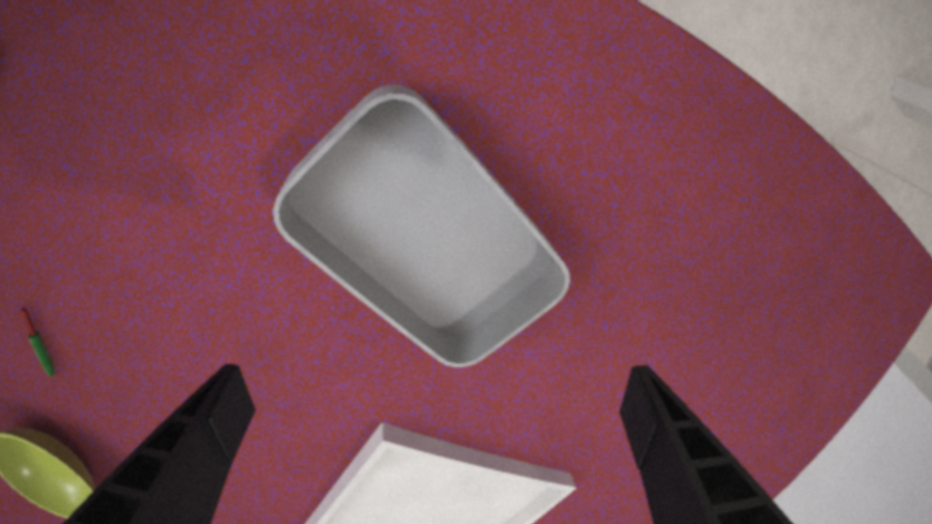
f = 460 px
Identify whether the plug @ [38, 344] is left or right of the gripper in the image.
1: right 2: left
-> 2
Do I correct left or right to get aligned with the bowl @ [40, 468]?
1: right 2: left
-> 2
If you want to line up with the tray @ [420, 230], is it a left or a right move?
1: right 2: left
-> 2
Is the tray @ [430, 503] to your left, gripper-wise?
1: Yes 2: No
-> 1
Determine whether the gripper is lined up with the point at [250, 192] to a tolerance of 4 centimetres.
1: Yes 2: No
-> 2
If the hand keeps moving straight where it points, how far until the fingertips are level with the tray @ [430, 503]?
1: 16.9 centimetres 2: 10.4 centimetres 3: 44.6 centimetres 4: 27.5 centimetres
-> 2
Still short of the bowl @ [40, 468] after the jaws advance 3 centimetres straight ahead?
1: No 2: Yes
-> 2
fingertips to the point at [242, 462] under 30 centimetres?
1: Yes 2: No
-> 1
